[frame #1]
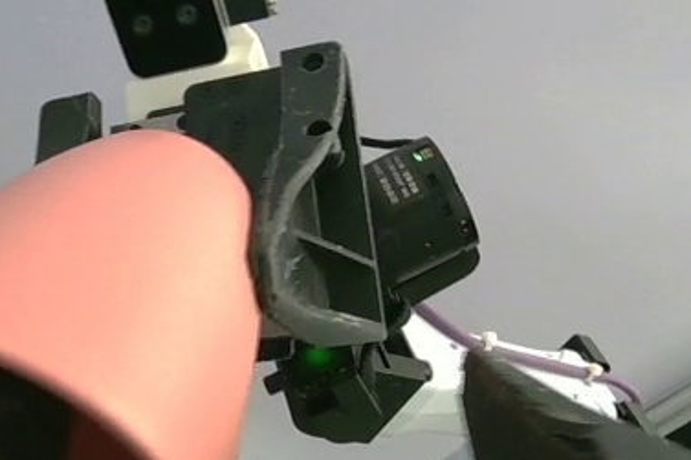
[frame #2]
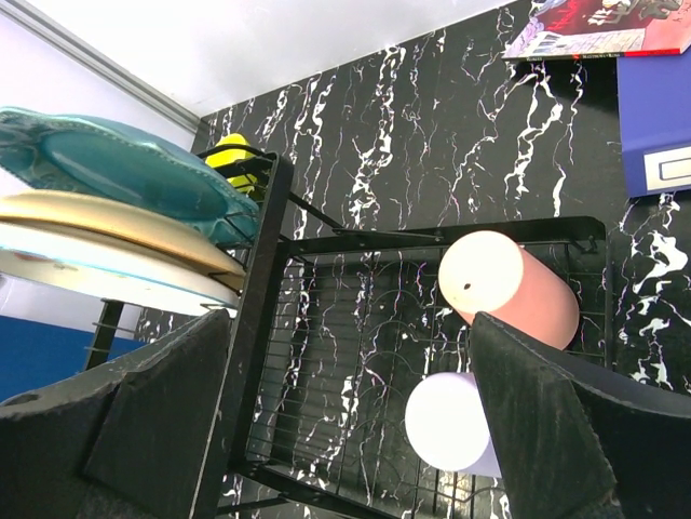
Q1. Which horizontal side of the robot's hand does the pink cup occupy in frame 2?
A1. Right

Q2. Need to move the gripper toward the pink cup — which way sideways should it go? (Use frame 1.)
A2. Left

